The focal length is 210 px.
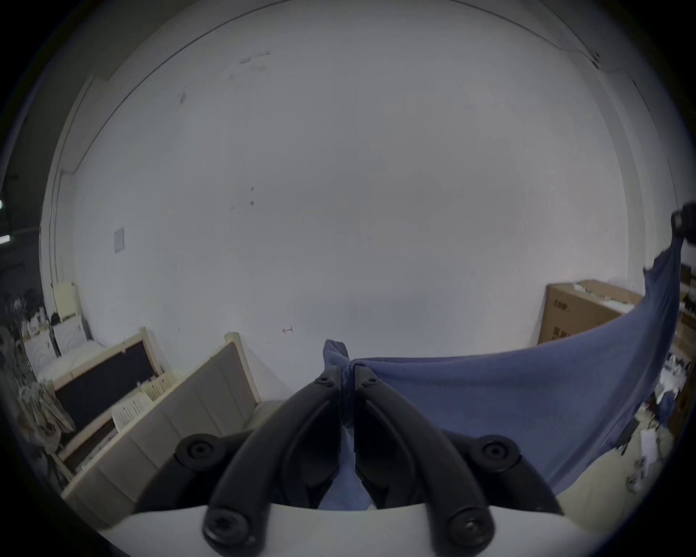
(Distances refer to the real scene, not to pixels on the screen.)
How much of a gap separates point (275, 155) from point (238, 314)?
737 mm

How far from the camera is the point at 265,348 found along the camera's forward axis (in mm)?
902

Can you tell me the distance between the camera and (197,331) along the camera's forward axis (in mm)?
916

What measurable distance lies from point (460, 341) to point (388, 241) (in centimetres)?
55.4

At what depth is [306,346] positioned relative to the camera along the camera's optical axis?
2.893ft

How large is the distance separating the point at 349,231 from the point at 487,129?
80.4cm

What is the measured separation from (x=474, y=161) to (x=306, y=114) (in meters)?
0.743

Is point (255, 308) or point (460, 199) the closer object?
point (460, 199)

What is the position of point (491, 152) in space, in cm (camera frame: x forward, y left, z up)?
(64.4, -62.5, 55.4)

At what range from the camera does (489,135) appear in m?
0.628

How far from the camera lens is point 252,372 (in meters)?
0.916

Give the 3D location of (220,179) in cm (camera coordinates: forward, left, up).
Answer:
(76.9, 59.8, 46.7)

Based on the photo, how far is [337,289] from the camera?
825 mm

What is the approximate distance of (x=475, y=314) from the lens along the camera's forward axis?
0.795 metres

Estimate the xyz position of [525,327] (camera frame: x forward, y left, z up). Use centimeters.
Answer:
(78.3, -90.4, -24.9)

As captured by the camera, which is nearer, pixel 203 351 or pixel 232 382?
pixel 232 382

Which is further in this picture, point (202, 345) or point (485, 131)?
point (202, 345)

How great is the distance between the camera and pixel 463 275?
0.769 metres

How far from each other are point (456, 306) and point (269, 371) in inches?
36.90

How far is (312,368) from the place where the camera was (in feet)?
2.952

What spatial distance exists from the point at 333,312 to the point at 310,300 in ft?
0.348
